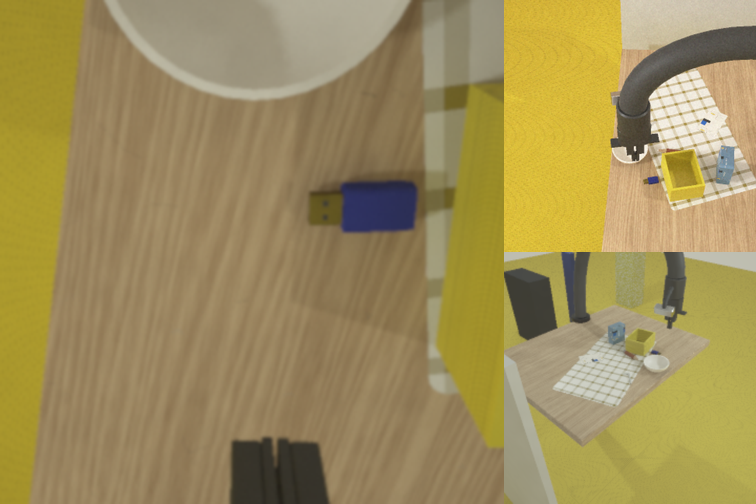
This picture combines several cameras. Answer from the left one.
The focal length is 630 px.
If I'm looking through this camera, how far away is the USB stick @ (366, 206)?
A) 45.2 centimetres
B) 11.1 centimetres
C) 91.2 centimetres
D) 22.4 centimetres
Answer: D
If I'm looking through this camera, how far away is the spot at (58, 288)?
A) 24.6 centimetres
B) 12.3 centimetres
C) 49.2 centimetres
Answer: A
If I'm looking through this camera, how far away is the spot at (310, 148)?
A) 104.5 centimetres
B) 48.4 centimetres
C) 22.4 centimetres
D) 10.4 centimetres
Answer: C
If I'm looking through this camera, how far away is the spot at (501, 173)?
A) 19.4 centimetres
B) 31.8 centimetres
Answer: A
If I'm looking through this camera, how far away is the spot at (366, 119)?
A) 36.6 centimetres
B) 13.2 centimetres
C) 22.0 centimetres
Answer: C
